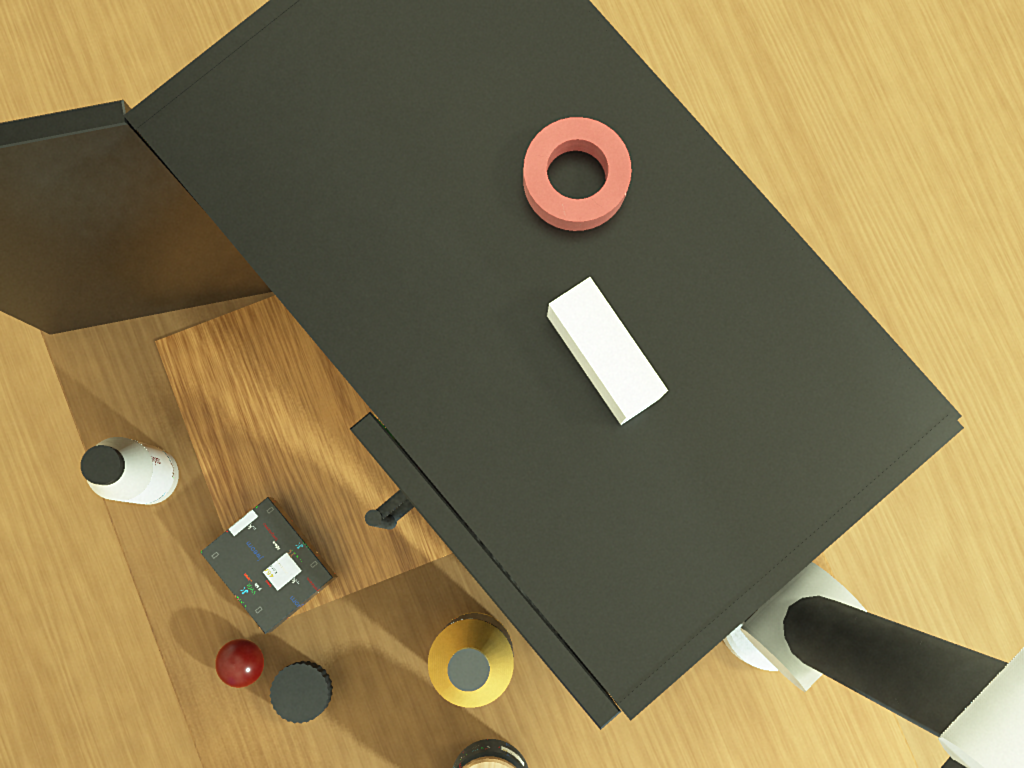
Between the block at x=605, y=350 and the cap at x=301, y=692, the lens is nearest to the block.
In this image, the depth of the bottle at x=471, y=660 is roughly 91.1 centimeters.
The box at x=268, y=564 appears at a camera distance of 106.2 centimeters.
Measured in 3D, the distance from the block at x=605, y=350 to the spot at x=537, y=59 is 17.0 centimeters.
From where the picture was taken, the spot at x=494, y=575 is about 65.3 centimeters away.
Measured point to point, the bottle at x=471, y=660 and the cap at x=301, y=692 are 21.1 centimeters apart.
